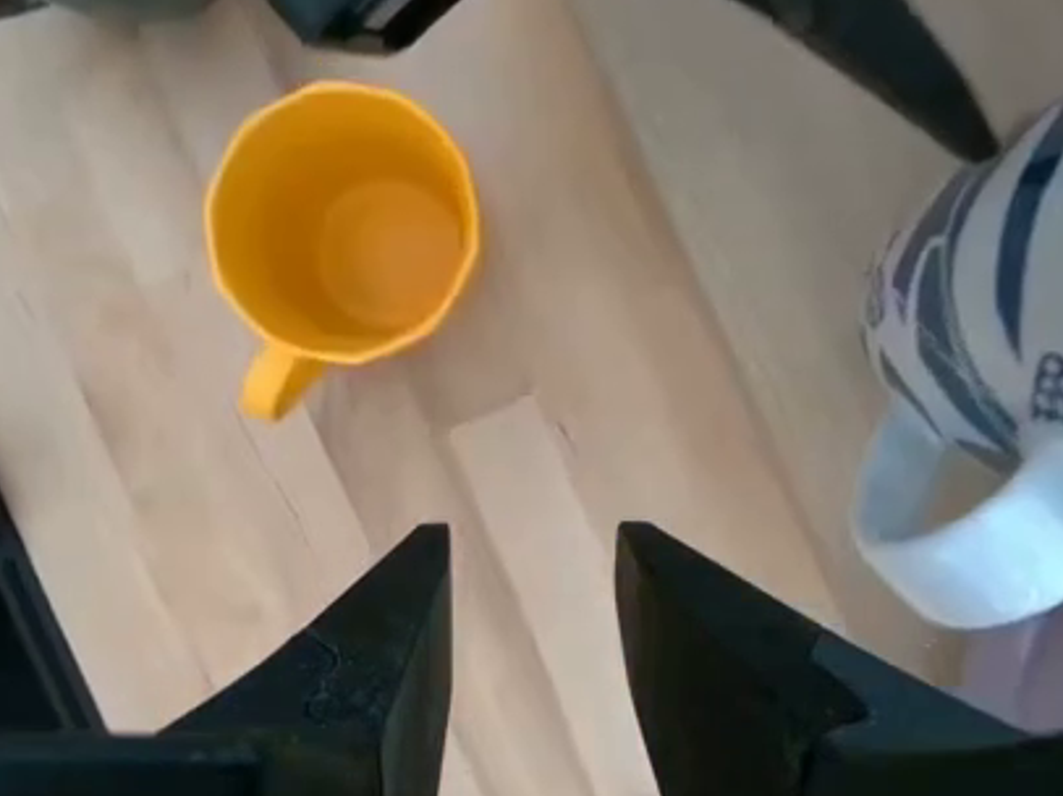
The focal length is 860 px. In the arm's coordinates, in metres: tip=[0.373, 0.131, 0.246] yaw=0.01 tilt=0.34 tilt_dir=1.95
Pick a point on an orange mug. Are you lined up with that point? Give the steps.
Orange mug: at (344, 221)
Spot straight below the gripper: (565, 424)
Offset right in the image: about -0.092 m
Offset up in the image: about 0.085 m
Image right, in the arm's axes = (cos(yaw), sin(yaw)) = (cos(0.01), sin(0.01)) = (1.000, 0.010)
Image up, in the arm's axes = (-sin(yaw), cos(yaw)) = (-0.010, 1.000)
Move = offset right * image right + offset up * image up = -0.092 * (1.000, 0.010) + 0.085 * (-0.010, 1.000) = (-0.093, 0.084) m
Target = tip + move = (0.373, 0.131) + (-0.093, 0.084) = (0.280, 0.215) m
Length of the move = sqrt((-0.093)^2 + 0.084^2) = 0.125 m
Lined up (within 0.02 m)? 0.125 >= 0.02, so no
